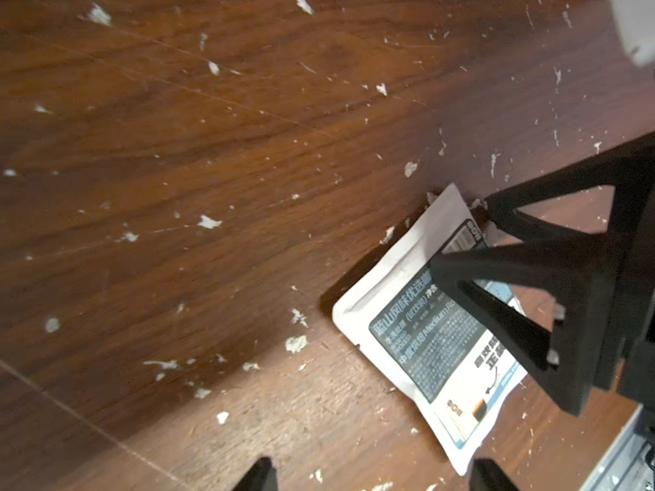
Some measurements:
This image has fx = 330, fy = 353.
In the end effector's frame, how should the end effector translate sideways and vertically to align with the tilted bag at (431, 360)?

3.2 centimetres to the right, 3.0 centimetres down

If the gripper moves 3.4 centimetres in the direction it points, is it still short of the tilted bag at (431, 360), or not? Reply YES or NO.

YES

